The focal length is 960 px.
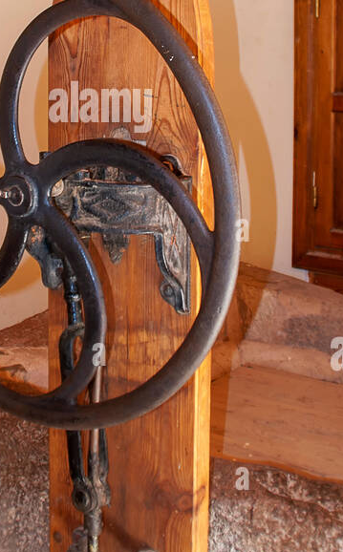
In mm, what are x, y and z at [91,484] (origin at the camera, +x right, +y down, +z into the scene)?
(-125, 318, 1522)

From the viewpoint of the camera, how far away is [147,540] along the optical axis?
168 cm

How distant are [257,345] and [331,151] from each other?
5.47 feet

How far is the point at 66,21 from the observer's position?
136 cm

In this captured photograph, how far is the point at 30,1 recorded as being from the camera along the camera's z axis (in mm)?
4835

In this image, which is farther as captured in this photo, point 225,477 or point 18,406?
point 225,477

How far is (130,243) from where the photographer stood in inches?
62.8

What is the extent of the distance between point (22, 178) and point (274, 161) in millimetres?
3251

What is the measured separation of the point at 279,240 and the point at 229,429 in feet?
7.70

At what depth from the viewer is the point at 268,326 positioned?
3.05 m

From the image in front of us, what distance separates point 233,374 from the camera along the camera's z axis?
2.82m

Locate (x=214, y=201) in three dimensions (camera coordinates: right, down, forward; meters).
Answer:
(0.05, -0.09, 1.21)

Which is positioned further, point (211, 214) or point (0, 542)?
point (0, 542)

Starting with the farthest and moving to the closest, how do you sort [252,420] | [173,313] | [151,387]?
[252,420], [173,313], [151,387]

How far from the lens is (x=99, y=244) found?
161cm

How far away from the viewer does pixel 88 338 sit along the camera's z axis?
1416 millimetres

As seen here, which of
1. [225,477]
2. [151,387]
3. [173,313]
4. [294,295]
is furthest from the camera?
[294,295]

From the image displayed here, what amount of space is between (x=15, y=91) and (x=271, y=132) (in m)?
3.22

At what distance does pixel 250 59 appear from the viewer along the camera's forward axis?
454cm

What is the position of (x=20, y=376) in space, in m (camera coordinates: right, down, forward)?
(-0.36, 0.24, 2.30)

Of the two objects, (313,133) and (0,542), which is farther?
(313,133)

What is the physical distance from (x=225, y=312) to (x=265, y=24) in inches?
138

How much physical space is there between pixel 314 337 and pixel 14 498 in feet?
3.99
